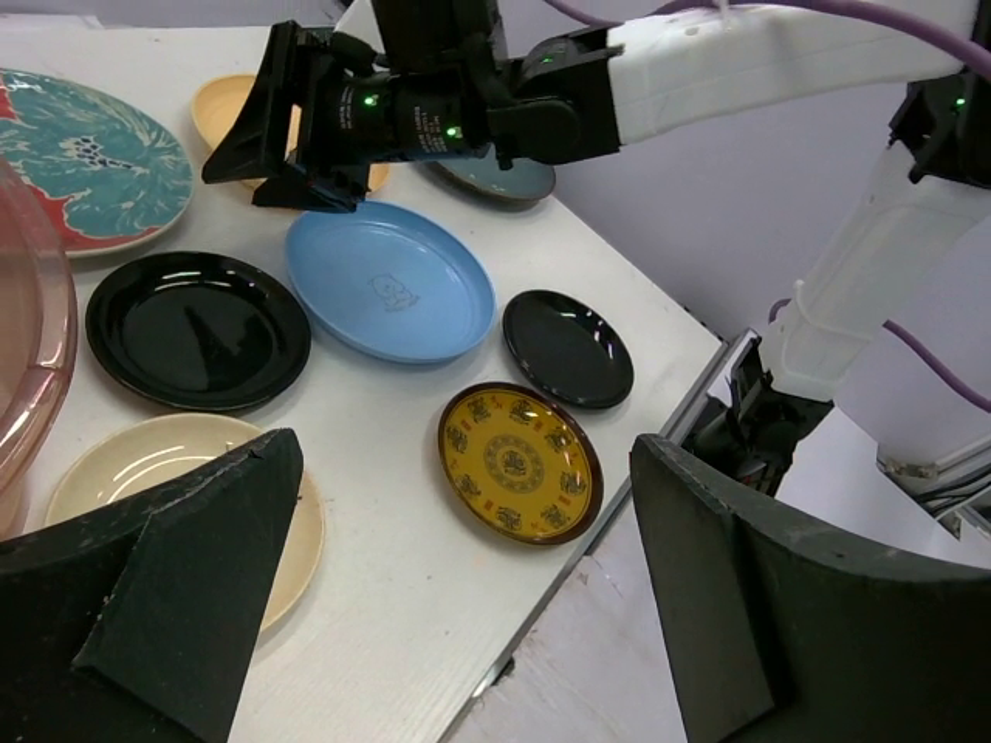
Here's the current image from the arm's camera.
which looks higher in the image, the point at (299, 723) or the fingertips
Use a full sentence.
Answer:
In the image, the fingertips appear higher than the point at (299, 723).
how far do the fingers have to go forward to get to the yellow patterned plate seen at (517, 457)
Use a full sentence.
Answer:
The yellow patterned plate seen at (517, 457) lies ahead of the gripper tips, along the gripper axis, by 7.5 in.
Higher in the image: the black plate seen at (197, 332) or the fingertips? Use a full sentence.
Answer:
The black plate seen at (197, 332) is higher in the image.
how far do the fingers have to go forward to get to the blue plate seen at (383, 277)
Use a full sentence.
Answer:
The blue plate seen at (383, 277) lies ahead of the gripper tips, along the gripper axis, by 13.9 in.
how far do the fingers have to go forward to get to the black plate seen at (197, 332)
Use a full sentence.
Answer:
The black plate seen at (197, 332) lies ahead of the gripper tips, along the gripper axis, by 8.8 in.
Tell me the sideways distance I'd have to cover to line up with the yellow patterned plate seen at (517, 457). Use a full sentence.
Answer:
For the fingers to line up with the yellow patterned plate seen at (517, 457), the hand should shift 1.3 in to the right.
